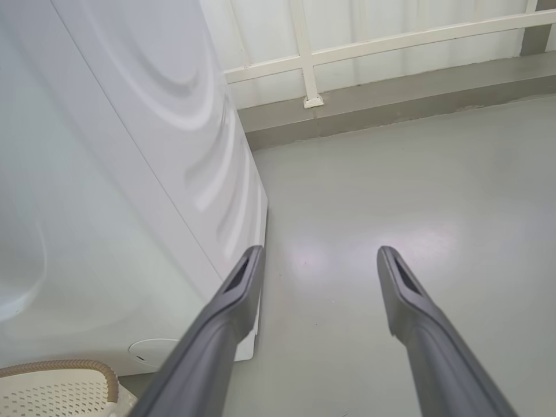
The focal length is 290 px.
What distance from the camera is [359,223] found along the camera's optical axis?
2.121ft

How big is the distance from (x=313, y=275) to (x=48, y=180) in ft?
1.473

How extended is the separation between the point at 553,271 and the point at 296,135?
2.586 ft

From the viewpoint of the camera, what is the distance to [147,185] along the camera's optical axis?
275mm

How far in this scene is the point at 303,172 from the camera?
0.862 m

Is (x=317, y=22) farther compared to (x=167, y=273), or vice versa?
(x=317, y=22)

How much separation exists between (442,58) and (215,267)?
1137mm

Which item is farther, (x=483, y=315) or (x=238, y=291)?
(x=483, y=315)

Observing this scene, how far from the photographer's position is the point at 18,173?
0.232 m

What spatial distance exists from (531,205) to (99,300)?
30.60 inches

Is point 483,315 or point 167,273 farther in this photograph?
point 483,315

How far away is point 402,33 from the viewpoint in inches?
36.29

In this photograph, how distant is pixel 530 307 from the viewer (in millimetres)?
404

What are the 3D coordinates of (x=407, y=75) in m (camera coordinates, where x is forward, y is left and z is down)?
(1.047, -0.502, -0.518)

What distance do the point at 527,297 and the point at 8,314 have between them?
738 mm

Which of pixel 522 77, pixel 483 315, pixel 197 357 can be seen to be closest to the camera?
pixel 197 357

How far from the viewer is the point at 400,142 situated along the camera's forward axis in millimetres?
848

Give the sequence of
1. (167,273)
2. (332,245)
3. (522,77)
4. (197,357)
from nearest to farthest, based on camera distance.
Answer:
(197,357) < (167,273) < (332,245) < (522,77)

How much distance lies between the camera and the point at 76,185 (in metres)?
0.237

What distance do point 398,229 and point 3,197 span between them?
1.985 ft

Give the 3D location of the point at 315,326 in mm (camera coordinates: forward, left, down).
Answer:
(492, -67, 206)

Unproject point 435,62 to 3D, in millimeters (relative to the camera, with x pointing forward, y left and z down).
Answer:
(1009, -597, -559)

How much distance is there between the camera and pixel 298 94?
1085mm
